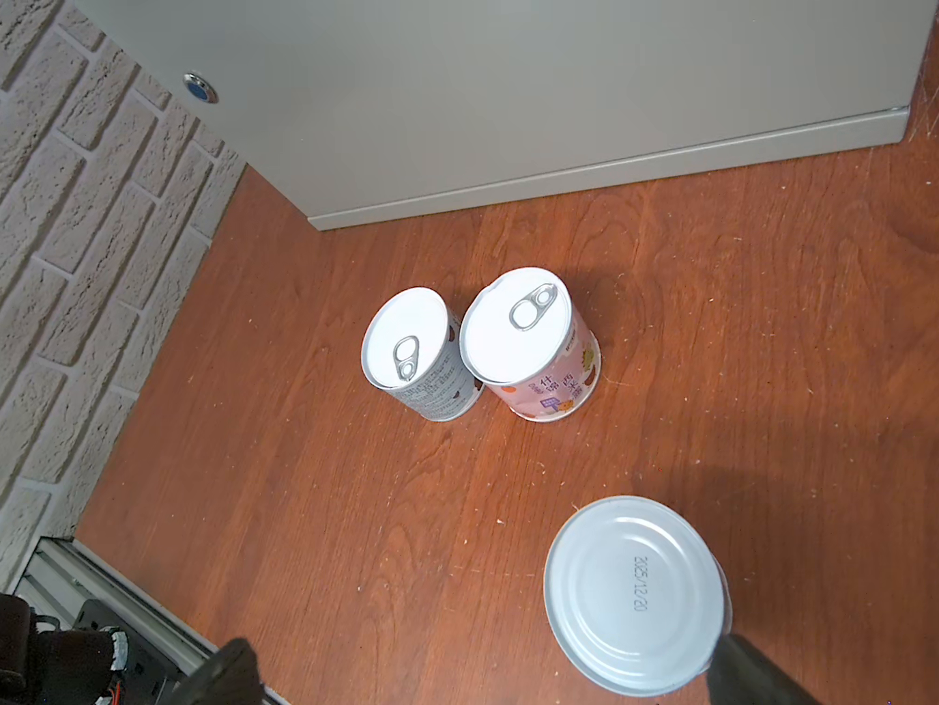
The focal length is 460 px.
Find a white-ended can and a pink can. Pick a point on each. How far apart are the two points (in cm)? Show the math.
White-ended can: pixel (411, 356), depth ≈ 31.8 cm
Pink can: pixel (529, 348), depth ≈ 27.0 cm
Gap across the image ≈ 7.7 cm
Depth gap = 31.8 - 27.0 = 4.8 cm
Straight-line distance = √(gap across the image² + depth gap²) = √(7.7² + 4.8²) = 9.1 cm
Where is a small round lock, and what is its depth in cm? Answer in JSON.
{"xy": [197, 83], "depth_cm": 39.2}
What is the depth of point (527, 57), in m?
0.29
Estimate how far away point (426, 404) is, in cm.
33.6
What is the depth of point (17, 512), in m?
0.61
